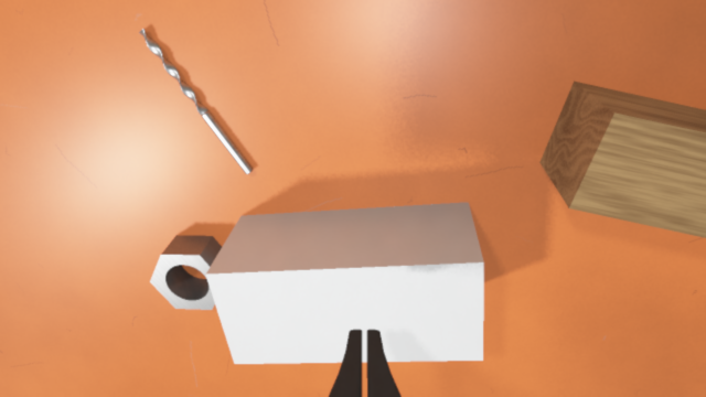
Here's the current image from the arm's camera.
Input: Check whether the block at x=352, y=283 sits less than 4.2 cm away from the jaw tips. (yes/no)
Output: Yes
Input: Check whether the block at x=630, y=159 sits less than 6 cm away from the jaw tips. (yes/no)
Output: No
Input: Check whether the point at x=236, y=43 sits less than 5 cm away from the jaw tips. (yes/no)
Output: No
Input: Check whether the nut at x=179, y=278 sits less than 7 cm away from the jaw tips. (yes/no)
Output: No
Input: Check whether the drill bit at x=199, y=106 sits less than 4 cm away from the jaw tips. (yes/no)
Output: No
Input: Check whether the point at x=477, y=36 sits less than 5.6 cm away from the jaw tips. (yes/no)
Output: No
